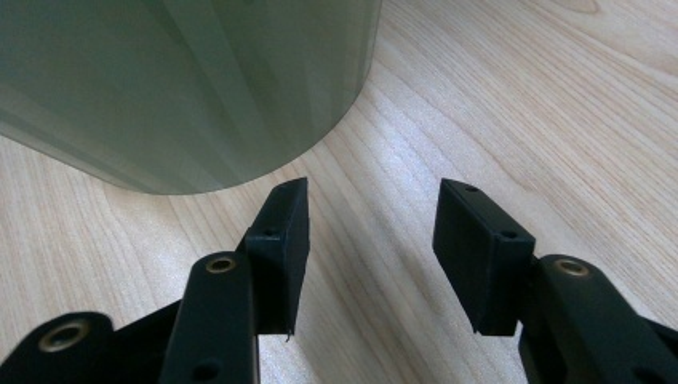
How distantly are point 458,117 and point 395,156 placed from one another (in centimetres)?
3.3

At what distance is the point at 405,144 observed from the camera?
14.4 centimetres

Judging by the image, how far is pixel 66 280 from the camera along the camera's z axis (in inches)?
5.10

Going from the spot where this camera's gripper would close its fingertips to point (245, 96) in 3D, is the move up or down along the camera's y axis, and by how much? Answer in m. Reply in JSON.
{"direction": "up", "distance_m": 0.035}

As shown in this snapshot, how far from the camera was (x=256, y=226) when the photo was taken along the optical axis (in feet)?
0.245

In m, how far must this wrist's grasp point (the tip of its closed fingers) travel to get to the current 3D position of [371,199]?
0.024

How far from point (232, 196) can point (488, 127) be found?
0.358ft

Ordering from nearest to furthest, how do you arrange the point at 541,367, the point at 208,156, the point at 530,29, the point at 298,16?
the point at 541,367, the point at 298,16, the point at 208,156, the point at 530,29

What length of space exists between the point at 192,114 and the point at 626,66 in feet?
0.593

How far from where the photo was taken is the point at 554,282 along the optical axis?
6.1 cm

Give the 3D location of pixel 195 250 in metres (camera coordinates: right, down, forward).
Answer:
(-0.054, 0.022, 0.131)

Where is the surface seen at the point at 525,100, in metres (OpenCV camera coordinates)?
(0.081, -0.039, 0.149)

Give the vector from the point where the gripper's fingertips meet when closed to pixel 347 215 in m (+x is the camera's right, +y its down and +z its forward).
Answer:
(-0.005, 0.003, 0.021)

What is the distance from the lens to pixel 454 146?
14.3cm

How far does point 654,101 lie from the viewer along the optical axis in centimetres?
14.5

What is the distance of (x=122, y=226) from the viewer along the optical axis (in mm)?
137

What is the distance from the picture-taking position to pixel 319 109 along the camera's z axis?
13.1cm

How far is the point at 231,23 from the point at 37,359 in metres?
0.069

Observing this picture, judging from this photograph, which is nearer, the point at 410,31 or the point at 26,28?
the point at 26,28

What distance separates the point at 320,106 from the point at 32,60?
3.21 inches

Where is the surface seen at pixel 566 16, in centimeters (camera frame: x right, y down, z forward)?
(11.0, -8.4, 16.6)

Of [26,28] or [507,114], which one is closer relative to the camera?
[26,28]

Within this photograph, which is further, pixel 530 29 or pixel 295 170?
pixel 530 29

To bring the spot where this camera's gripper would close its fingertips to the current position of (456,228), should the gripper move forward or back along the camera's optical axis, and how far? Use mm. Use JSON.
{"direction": "back", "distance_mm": 25}

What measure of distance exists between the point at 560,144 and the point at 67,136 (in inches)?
6.70

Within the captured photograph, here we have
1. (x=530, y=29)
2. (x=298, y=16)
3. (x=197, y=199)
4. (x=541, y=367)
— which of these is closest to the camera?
(x=541, y=367)

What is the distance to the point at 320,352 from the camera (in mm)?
115
